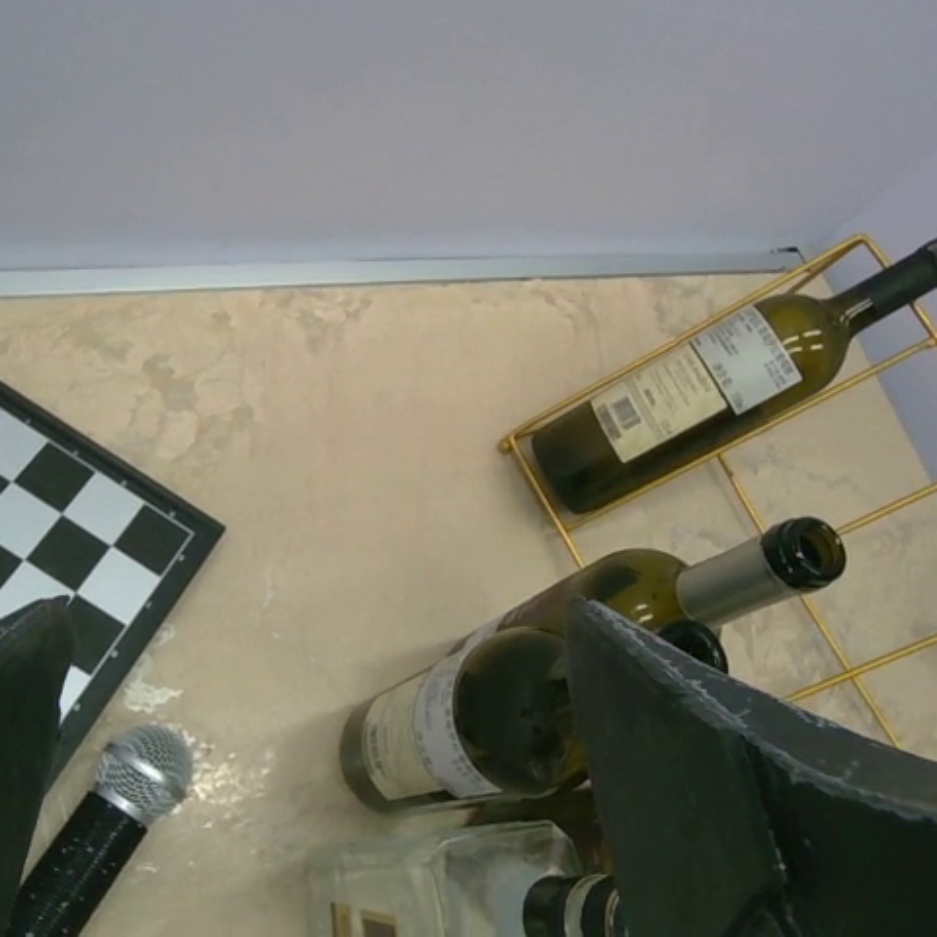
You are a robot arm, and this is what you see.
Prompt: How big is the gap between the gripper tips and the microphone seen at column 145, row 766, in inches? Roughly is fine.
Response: 13 inches.

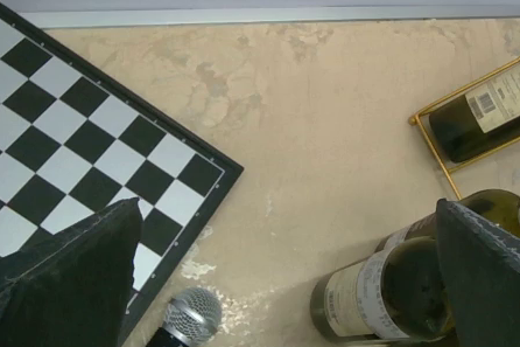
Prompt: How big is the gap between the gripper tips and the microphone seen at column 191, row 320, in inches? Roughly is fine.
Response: 13 inches.

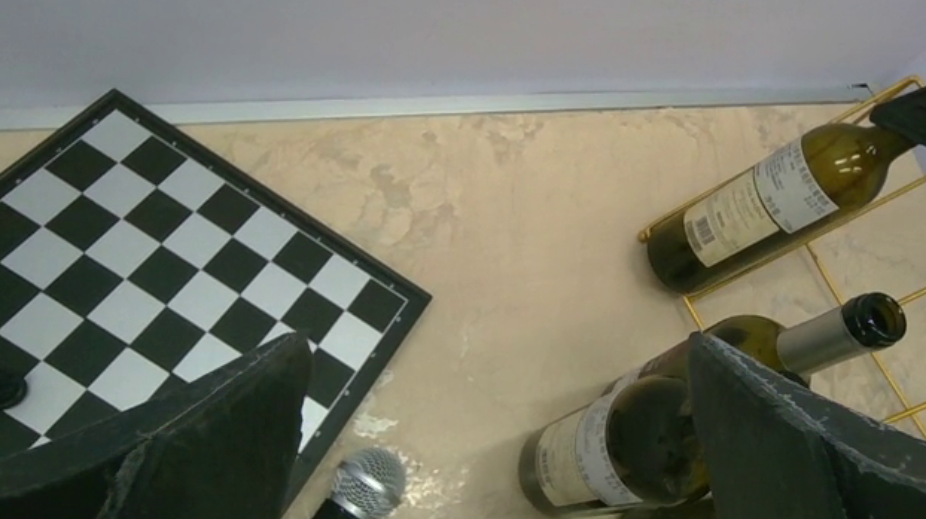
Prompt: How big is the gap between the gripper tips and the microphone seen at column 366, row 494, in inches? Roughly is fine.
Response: 13 inches.

